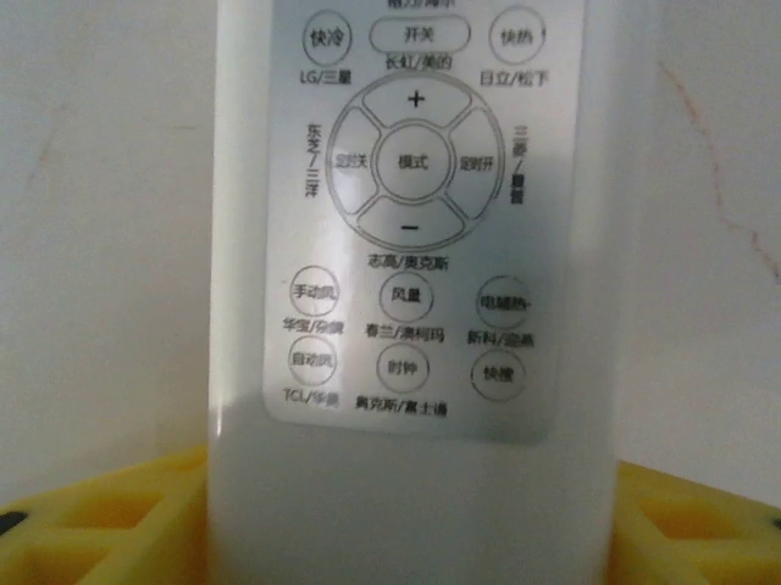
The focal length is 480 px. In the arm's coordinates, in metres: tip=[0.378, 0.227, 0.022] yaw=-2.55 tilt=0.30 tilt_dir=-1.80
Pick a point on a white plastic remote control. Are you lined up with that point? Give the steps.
White plastic remote control: pixel (424, 155)
Going straight down, the gripper lands at: (389, 448)
Offset right in the picture ~ -0.002 m
Offset up in the picture ~ 0.058 m
Picture right, in the arm's axes = (cos(yaw), sin(yaw)) = (cos(-2.55), sin(-2.55)) = (-0.830, -0.558)
Picture up, in the arm's axes = (-sin(yaw), cos(yaw)) = (0.558, -0.830)
Move = offset right * picture right + offset up * picture up = -0.002 * (-0.830, -0.558) + 0.058 * (0.558, -0.830) = (0.034, -0.047) m
New position = tip + move = (0.378, 0.227) + (0.034, -0.047) = (0.412, 0.180) m
Length of the move = sqrt(0.034**2 + (-0.047)**2) = 0.058 m
Lined up (within 0.02 m)? 0.058 >= 0.02, so no
